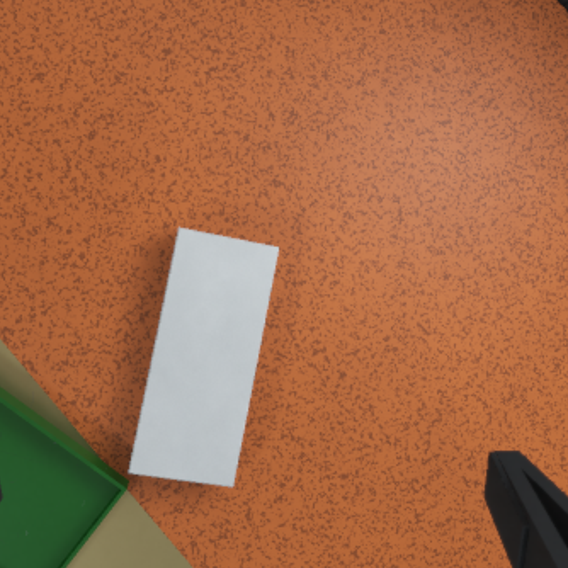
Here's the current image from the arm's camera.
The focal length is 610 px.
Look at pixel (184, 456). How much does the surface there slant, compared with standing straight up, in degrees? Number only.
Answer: 90
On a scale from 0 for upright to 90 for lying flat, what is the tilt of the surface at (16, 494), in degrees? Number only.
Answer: 90
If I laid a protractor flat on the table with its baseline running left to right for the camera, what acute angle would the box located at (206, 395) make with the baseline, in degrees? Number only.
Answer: 79
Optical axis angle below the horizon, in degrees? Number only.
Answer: 81
